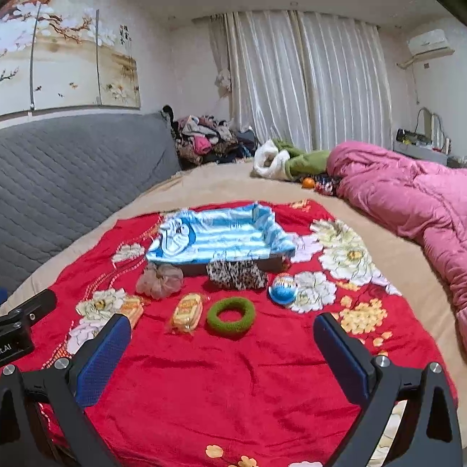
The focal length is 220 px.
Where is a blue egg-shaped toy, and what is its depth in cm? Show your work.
Position in the image: (282, 291)
Edges: (272, 282), (296, 297)
Span in pixels = √((296 - 272)² + (297 - 282)²) = 28 px
True span ≈ 5.0 cm
Distance from the camera = focal length × true span / span in pixels = 220 × 5.0 / 28 = 39.3 cm
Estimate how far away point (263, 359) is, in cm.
27.1
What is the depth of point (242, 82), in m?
2.128
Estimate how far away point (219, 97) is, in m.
2.353
